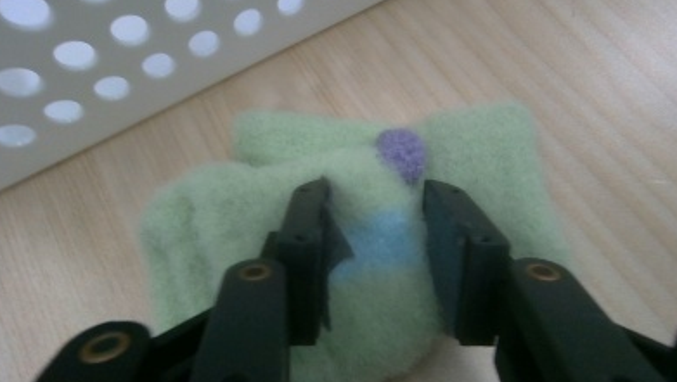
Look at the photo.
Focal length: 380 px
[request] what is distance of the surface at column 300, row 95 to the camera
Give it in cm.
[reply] around 13.6 centimeters
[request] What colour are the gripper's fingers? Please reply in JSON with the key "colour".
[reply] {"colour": "black"}
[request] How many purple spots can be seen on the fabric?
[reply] Just one.
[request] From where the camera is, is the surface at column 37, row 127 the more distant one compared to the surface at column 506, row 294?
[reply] yes
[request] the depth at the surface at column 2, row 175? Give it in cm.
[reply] around 12.0 centimeters
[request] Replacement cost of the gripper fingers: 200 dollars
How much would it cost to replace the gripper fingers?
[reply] Replacing the gripper fingers would cost 200 dollars.
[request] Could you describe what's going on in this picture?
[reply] A black two-fingered gripper is reaching over a crumpled piece of soft, pale green fabric with blue and purple patches. The fabric lies on a light wood-grain surface. A pale panel with round holes shows in the upper left corner.
